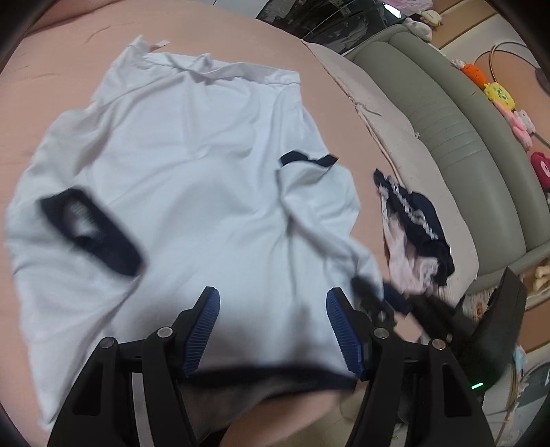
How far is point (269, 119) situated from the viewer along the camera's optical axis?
10.49 inches

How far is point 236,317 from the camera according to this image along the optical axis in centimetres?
15.0

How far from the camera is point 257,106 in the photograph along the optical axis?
26.7cm

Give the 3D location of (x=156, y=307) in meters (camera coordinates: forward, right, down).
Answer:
(0.123, -0.079, 0.048)

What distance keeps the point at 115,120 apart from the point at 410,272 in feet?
1.45

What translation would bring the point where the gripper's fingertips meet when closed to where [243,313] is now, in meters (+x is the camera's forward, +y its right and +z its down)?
(0.023, -0.022, 0.024)

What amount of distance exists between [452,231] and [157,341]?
736 millimetres

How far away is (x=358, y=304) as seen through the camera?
184 millimetres

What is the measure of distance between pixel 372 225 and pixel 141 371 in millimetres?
358

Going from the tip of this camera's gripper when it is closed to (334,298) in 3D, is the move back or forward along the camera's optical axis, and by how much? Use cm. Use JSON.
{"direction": "back", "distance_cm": 2.6}

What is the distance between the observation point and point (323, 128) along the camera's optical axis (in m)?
0.38

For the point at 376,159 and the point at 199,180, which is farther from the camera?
the point at 376,159

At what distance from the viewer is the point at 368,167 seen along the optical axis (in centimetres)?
42.3

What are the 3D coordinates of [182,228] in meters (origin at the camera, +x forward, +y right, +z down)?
(0.152, -0.070, -0.006)

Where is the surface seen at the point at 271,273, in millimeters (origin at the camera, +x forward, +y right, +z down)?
(178, -1, 31)

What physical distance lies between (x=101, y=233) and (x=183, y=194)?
7.5cm

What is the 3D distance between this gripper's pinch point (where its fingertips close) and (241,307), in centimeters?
3.9

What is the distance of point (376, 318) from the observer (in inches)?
6.45

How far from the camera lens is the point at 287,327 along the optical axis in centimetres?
16.7

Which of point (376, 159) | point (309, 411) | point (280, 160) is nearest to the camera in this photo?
point (309, 411)

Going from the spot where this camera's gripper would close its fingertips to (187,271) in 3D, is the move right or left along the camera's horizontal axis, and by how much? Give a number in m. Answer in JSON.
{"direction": "left", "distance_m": 0.062}

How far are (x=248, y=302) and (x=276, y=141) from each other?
190mm

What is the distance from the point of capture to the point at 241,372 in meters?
0.14

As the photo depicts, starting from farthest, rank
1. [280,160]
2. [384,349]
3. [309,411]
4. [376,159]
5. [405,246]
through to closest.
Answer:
[376,159]
[405,246]
[280,160]
[309,411]
[384,349]

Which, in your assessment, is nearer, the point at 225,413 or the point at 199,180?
the point at 225,413

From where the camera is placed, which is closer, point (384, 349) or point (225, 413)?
point (384, 349)

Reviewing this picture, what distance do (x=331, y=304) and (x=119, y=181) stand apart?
0.603 feet
